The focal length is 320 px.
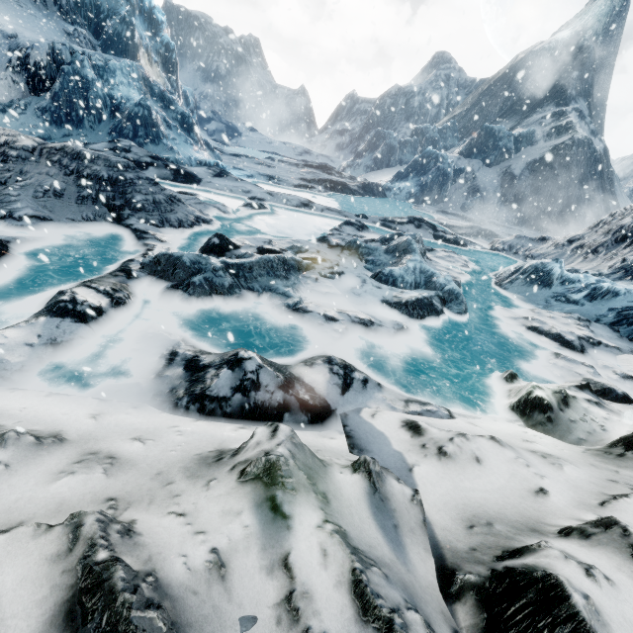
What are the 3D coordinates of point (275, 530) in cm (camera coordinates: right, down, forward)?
(-27, 140, 207)

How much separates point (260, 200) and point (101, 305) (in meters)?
12.8

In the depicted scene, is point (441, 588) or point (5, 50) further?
point (5, 50)

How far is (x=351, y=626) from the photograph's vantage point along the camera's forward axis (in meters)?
1.74

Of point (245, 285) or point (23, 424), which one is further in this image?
point (245, 285)

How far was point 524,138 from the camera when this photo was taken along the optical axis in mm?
39719

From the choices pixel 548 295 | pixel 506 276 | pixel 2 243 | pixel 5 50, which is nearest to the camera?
pixel 2 243

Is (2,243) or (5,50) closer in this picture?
(2,243)

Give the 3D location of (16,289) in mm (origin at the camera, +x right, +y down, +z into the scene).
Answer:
(-5405, -490, 5699)

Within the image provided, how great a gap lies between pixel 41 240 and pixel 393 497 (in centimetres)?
871

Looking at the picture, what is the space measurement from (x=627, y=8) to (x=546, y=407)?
75.0 meters

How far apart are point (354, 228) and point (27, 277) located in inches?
485

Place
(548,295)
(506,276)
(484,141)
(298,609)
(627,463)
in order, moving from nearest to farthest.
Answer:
(298,609)
(627,463)
(548,295)
(506,276)
(484,141)

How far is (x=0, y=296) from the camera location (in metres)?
5.42

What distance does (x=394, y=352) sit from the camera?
6.48 meters

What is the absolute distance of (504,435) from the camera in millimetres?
4512

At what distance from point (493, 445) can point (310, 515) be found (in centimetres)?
264

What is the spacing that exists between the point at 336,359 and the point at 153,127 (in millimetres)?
22145

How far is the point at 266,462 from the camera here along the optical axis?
239 cm

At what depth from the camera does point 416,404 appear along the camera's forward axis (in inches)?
190

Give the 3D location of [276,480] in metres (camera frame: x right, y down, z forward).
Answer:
(-0.29, 1.20, 2.32)

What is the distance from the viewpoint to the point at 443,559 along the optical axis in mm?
2488

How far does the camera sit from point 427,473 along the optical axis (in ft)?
11.0
